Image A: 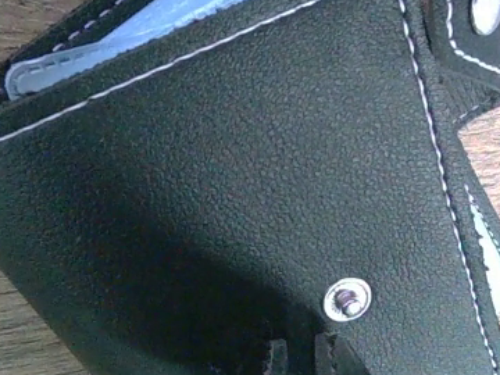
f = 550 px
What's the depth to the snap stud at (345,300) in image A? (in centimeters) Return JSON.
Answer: {"value_cm": 9.1}
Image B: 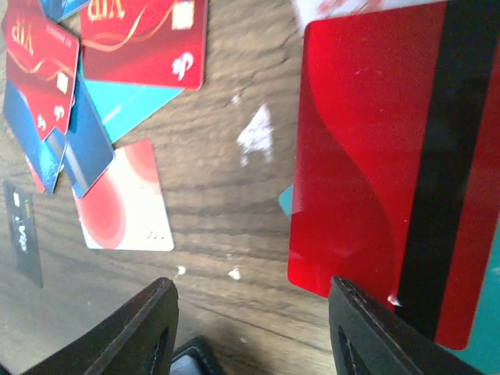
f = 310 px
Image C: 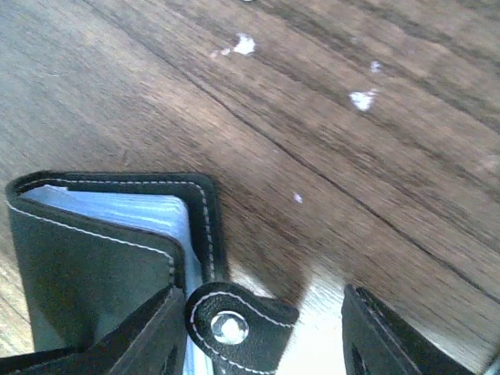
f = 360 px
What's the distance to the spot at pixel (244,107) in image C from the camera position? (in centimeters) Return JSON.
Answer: {"value_cm": 9.6}
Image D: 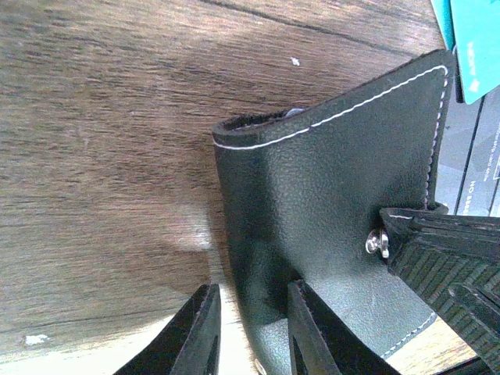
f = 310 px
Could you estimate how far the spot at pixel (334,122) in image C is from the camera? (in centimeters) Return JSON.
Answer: {"value_cm": 8.8}
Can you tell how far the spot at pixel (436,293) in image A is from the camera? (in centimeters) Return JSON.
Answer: {"value_cm": 9.3}
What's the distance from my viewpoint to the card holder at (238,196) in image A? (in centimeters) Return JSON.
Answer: {"value_cm": 8.0}
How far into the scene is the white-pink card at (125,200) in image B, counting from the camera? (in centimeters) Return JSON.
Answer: {"value_cm": 16.2}
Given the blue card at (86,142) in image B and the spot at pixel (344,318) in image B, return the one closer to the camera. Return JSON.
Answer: {"value": "spot at pixel (344,318) in image B"}
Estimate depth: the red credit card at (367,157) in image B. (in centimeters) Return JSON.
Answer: {"value_cm": 8.4}
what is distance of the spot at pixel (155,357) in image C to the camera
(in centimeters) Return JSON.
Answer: {"value_cm": 6.9}
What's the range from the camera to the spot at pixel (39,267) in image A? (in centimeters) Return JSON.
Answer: {"value_cm": 8.0}
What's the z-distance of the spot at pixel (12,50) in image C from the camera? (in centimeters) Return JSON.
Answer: {"value_cm": 12.2}
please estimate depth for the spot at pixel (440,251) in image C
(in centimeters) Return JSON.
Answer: {"value_cm": 8.7}
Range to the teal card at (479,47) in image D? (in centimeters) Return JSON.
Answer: {"value_cm": 10.6}
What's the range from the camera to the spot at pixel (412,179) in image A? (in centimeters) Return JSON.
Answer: {"value_cm": 8.4}
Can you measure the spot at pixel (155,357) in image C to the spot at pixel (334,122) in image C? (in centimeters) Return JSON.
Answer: {"value_cm": 6.6}
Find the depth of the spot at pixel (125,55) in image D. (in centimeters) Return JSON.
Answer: {"value_cm": 6.7}
